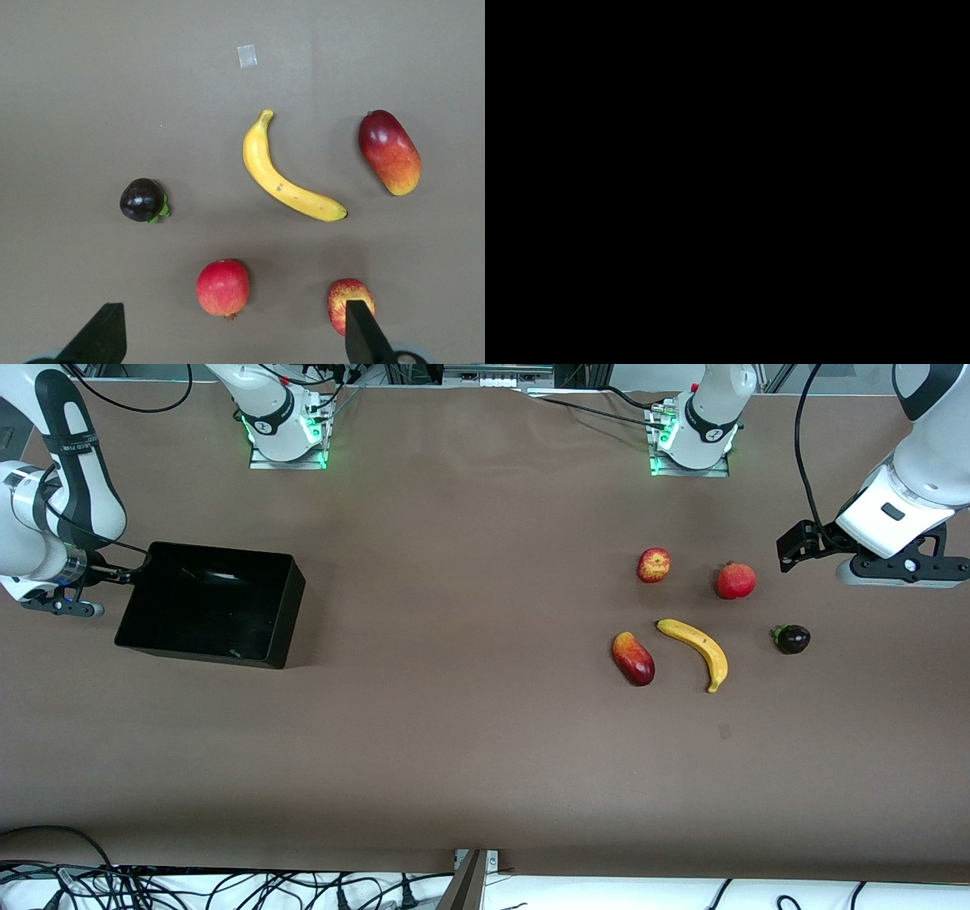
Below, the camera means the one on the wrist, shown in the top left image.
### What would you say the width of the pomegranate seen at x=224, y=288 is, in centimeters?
7.5 centimeters, roughly.

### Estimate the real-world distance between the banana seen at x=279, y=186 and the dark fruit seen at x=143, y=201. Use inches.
approx 7.5 inches

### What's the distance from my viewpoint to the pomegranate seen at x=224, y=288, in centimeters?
Estimated at 51.4 centimeters.

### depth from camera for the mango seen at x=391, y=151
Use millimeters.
Maybe 482 millimeters.

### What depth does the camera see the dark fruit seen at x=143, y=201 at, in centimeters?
I'd estimate 52.0 centimeters.

